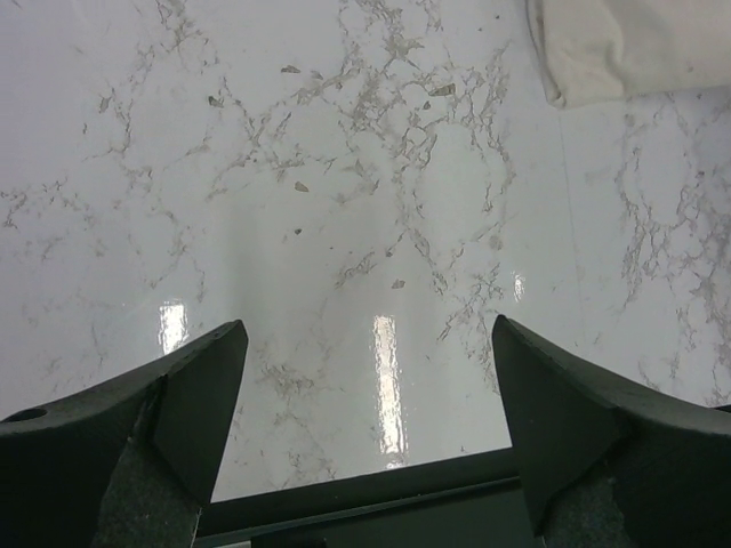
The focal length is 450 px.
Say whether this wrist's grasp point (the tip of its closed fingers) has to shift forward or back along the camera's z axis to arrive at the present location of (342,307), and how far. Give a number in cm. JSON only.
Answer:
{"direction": "forward", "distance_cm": 18.5}

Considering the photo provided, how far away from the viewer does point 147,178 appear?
305mm

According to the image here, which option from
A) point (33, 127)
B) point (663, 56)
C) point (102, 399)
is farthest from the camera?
point (663, 56)

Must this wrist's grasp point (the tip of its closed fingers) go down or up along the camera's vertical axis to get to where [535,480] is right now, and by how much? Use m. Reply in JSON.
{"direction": "down", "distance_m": 0.033}

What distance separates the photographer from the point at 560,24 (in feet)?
1.281

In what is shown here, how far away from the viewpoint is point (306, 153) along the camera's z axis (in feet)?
1.104

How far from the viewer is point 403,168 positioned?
357 mm

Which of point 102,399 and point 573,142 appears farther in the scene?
point 573,142

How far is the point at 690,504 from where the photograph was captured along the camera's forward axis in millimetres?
59

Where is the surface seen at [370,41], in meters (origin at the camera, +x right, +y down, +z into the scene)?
(-0.001, -0.188, 0.358)

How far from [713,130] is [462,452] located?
412 mm

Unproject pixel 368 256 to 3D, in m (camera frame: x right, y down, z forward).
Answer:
(-0.003, -0.015, 0.343)

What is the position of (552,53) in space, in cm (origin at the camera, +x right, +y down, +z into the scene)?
(16.2, -20.1, 40.0)

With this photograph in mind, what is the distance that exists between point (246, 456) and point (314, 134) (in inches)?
9.39

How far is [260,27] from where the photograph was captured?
1.098ft

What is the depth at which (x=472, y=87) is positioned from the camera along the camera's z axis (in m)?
0.380

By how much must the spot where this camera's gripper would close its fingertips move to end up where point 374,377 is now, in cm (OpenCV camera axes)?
(0.3, 5.8, 18.8)

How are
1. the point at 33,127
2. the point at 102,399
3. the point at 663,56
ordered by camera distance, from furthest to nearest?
the point at 663,56 → the point at 33,127 → the point at 102,399

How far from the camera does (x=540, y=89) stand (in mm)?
398

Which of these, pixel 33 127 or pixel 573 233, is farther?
pixel 573 233

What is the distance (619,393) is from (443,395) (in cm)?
27.5

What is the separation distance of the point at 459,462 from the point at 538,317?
136 mm

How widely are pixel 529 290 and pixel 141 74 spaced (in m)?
0.339

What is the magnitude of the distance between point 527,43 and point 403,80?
12.9 centimetres

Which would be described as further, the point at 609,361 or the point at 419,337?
the point at 609,361

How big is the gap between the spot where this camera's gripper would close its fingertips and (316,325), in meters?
0.184

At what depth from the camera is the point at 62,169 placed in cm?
29.2
